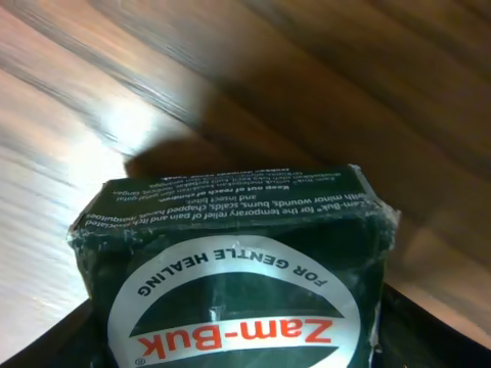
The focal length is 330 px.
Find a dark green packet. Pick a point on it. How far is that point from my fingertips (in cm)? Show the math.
Where the fingertips would meet: pixel (228, 304), depth ≈ 9.5 cm
Dark green packet: pixel (230, 260), depth ≈ 6.2 cm
Ahead = object depth − fingertip depth = 6.2 − 9.5 = -3.3 cm
Right of the fingertips ≈ 0.0 cm
Down from the fingertips ≈ -2.0 cm
Distance = √(ahead² + right² + down²) = √((-3.3)² + 0.0² + (-2.0)²) = 3.9 cm
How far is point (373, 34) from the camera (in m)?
0.07
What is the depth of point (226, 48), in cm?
7.6
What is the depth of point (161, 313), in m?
0.07
